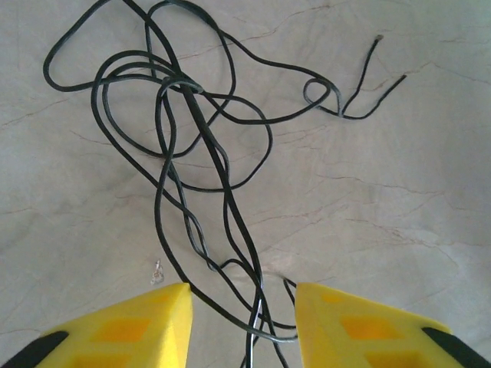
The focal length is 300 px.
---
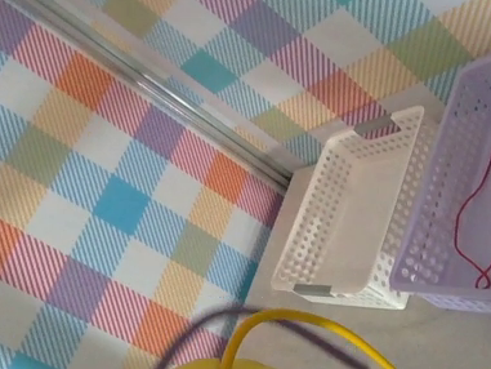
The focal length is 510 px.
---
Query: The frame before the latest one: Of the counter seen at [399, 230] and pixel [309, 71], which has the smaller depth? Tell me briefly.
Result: Pixel [309, 71], by the look of it.
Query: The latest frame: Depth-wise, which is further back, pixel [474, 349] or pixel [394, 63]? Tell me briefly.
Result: I'd go with pixel [394, 63].
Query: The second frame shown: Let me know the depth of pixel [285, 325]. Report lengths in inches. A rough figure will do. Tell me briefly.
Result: Pixel [285, 325] sits about 33 in away.
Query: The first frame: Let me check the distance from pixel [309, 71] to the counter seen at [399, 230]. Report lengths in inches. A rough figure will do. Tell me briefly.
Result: Around 4 in, point to point.
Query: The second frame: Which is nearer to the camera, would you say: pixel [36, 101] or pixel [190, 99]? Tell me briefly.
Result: Pixel [36, 101], by the look of it.
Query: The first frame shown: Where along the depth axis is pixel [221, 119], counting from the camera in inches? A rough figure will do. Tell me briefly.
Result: Its depth is about 6 in.
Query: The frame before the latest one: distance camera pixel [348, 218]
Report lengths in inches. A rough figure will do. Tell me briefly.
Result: Looks like 7 in.
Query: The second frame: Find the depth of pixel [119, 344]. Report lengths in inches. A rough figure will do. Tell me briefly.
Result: Somewhere near 35 in.
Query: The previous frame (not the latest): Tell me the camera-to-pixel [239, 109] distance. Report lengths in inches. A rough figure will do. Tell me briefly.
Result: Depth: 6 in.
